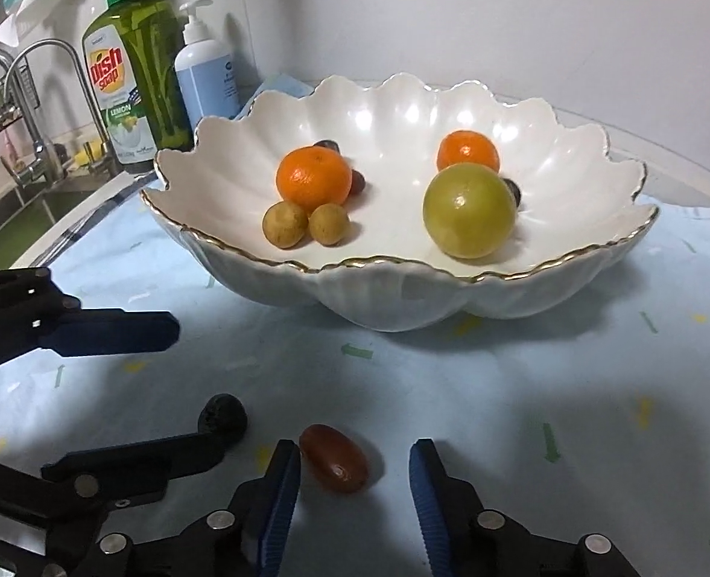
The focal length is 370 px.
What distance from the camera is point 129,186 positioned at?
32.3cm

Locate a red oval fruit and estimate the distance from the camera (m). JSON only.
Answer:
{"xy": [335, 457], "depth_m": 0.117}

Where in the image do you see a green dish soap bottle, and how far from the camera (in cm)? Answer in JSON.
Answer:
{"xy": [139, 73], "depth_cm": 30.2}

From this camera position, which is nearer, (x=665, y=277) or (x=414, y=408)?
(x=414, y=408)

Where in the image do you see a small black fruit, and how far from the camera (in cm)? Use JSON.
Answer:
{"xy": [227, 414], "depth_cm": 13.0}

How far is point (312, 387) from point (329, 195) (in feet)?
0.384

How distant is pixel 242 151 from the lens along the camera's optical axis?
263 millimetres

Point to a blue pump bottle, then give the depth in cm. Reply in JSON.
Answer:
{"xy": [206, 76], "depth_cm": 32.4}

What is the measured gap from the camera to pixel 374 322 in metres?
0.133

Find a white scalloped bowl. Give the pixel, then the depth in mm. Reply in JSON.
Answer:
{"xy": [392, 302], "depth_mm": 112}

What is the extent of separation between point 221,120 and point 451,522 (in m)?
0.286

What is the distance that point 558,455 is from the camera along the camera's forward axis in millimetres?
115

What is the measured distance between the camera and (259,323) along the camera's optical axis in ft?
0.586

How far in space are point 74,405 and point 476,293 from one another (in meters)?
0.197

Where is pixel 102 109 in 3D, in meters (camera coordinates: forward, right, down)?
(0.334, -0.296, -0.230)

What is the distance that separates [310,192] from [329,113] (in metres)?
0.132

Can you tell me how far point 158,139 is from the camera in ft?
1.184

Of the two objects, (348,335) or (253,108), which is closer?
(348,335)

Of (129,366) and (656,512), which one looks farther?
(129,366)

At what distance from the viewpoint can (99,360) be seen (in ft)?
0.555

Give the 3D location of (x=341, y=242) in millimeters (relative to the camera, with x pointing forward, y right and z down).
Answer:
(212, -8, -27)

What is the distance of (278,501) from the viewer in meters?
0.083
